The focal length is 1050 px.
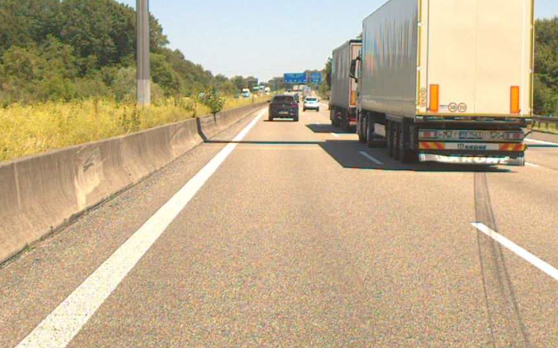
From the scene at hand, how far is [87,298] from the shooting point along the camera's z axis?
8.07 meters

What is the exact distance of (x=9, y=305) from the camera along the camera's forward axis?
308 inches

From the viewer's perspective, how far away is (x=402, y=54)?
83.4 feet

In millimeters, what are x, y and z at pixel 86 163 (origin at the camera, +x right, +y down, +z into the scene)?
(-2669, -134, 14664)

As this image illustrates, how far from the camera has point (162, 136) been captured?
79.9 feet

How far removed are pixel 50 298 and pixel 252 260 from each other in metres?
2.48

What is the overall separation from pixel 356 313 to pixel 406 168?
15442mm

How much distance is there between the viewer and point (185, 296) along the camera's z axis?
820cm

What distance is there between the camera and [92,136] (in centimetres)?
1656

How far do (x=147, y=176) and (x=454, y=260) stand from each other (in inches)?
413

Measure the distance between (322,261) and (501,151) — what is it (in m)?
12.5

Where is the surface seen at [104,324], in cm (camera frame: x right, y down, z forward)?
(-117, 96, 719)

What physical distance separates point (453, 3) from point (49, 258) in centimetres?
1327

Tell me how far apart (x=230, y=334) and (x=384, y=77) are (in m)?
22.7

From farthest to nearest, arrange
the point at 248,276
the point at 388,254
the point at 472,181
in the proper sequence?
the point at 472,181 → the point at 388,254 → the point at 248,276

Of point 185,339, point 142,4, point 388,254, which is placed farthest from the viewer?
point 142,4

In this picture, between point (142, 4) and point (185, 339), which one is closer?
point (185, 339)

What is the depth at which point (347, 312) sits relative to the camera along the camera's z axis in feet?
24.9

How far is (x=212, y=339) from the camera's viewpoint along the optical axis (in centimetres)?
678

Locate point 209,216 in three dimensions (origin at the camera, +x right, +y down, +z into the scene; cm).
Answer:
(-89, 52, 1355)

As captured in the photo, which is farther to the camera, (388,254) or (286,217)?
(286,217)

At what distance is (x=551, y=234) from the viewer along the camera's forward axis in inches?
476
